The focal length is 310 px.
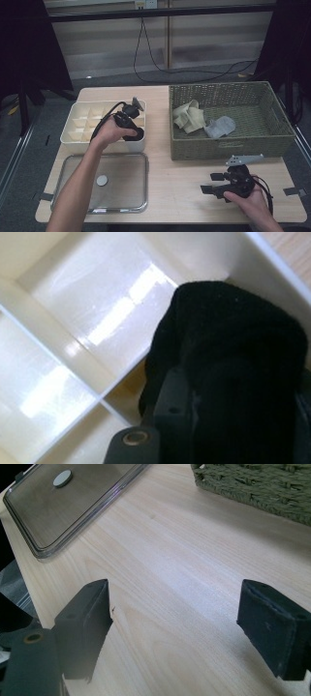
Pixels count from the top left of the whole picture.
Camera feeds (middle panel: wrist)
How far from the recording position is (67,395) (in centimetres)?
14.7

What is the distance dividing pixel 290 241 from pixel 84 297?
0.102 meters

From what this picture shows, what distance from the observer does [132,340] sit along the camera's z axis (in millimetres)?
147

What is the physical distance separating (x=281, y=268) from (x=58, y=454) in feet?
0.405

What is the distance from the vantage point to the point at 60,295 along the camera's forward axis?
14.7cm

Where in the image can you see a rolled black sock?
(226, 382)

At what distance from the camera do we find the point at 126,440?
71 millimetres

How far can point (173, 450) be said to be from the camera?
7.3cm

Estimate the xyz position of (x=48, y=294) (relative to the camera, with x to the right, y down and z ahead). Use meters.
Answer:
(-0.046, -0.023, 0.147)

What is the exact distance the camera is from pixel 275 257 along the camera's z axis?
7.2 centimetres

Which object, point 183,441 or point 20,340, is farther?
point 20,340

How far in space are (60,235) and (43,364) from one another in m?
0.056

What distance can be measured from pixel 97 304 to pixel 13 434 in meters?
0.069

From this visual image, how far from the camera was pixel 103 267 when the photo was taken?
147 mm

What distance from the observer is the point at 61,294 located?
0.483 ft

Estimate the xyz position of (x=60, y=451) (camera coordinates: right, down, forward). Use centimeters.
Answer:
(-4.2, 4.7, 14.6)

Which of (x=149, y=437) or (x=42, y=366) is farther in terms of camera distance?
(x=42, y=366)

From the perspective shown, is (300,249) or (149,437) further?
(300,249)
